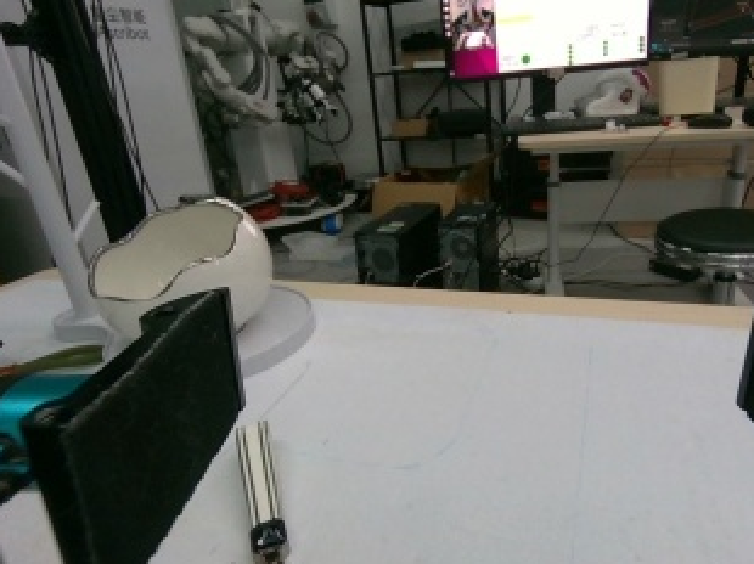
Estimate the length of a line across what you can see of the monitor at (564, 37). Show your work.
True size ≈ 58.0 cm
Edges: (448, 37), (645, 37)
Apparent size = 645 − 448 = 197 px
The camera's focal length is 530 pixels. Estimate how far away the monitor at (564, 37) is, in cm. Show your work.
Depth = focal length × true size ÷ apparent size = 530 × 58.0 ÷ 197 = 156.0 cm
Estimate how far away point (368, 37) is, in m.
3.051
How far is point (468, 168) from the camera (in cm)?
291.3
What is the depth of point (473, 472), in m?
0.281
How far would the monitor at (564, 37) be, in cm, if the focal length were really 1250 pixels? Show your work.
Depth = focal length × true size ÷ apparent size = 1250 × 58.0 ÷ 197 = 368.0 cm
